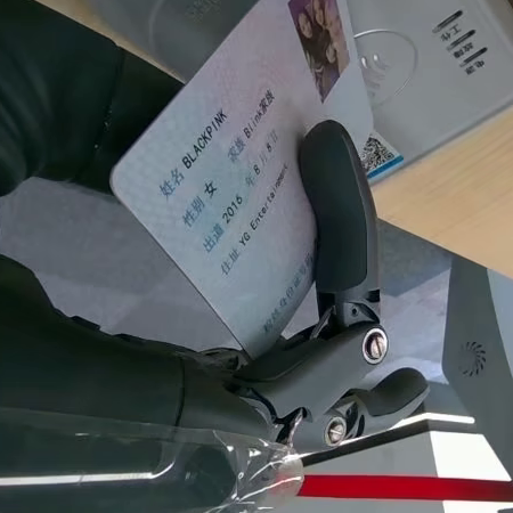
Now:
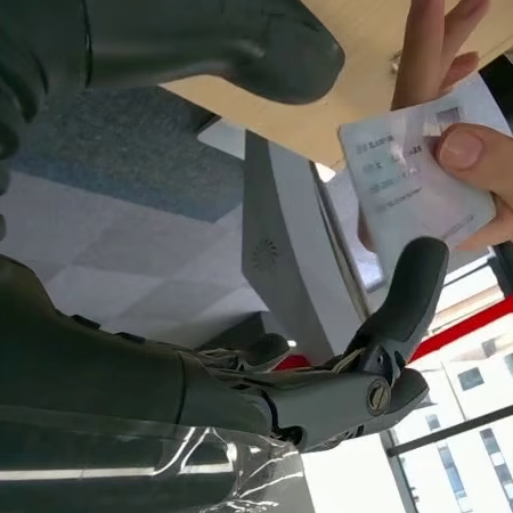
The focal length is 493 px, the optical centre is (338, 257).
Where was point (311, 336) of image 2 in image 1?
out of view
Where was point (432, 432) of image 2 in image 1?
out of view
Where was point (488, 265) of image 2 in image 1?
out of view
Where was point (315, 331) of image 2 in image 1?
out of view
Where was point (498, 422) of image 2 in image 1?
out of view
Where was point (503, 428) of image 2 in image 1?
out of view
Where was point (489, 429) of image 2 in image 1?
out of view
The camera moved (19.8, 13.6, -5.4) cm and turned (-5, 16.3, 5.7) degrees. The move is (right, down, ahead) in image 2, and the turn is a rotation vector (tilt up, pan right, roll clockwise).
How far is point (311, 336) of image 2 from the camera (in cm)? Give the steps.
In image 1: out of view, so can't triangulate
Depth by eye ~ 125.9 cm
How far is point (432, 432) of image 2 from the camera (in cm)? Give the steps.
In image 1: out of view, so can't triangulate
Depth by eye ~ 384.8 cm
